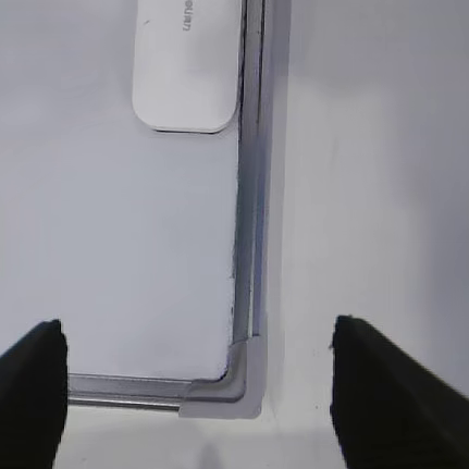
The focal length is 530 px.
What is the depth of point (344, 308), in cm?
32.7
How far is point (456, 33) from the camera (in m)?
0.343
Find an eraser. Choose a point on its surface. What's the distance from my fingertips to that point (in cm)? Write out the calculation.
Where the fingertips would meet: pixel (197, 353), depth ≈ 12.1 cm
Eraser: pixel (187, 65), depth ≈ 31.5 cm
Forward = object depth - fingertip depth = 31.5 - 12.1 = 19.4 cm
Right of the fingertips ≈ -0.8 cm
Down from the fingertips ≈ -12.9 cm
Total distance = sqrt(forward^2 + right^2 + down^2) = sqrt(19.4^2 + (-0.8)^2 + (-12.9)^2) = 23.3 cm
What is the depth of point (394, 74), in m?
0.341
